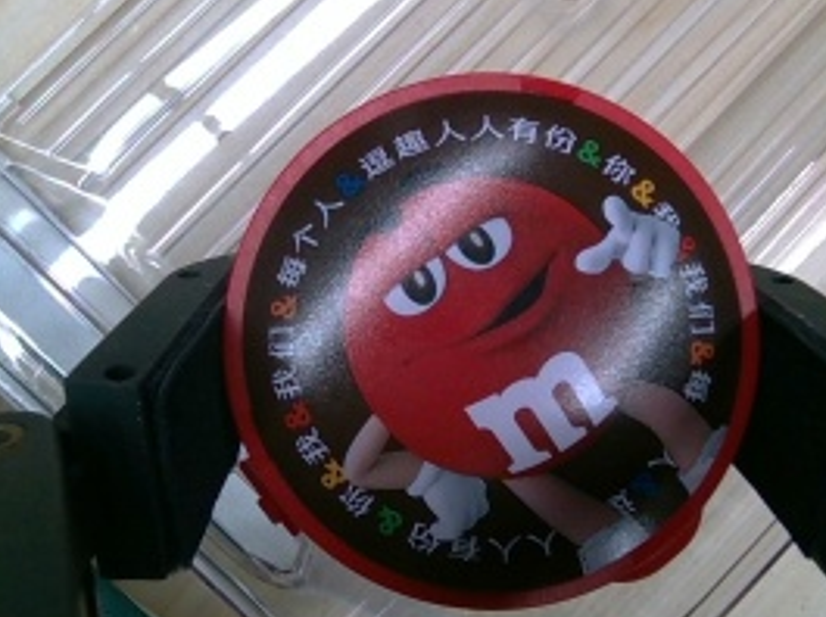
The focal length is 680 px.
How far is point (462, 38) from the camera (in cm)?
16.5
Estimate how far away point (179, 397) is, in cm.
7.5
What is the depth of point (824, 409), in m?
0.08
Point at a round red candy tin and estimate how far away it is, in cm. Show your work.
Location: (494, 338)
Edge pixels: (225, 341), (755, 341)
Size in pixels = 755 − 225 = 530 px
True size ≈ 6.5 cm
Distance = focal length × true size ÷ size in pixels = 680 × 6.5 ÷ 530 = 8.3 cm
